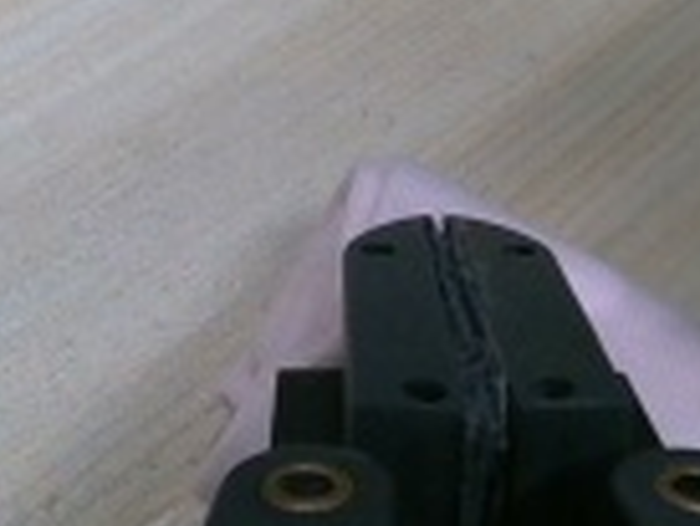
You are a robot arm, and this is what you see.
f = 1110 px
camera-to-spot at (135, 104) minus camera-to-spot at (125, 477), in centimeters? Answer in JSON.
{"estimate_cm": 2.3}
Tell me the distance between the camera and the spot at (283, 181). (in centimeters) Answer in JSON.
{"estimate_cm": 13.9}
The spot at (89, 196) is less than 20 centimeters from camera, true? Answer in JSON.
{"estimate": true}
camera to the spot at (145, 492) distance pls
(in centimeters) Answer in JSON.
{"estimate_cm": 11.7}
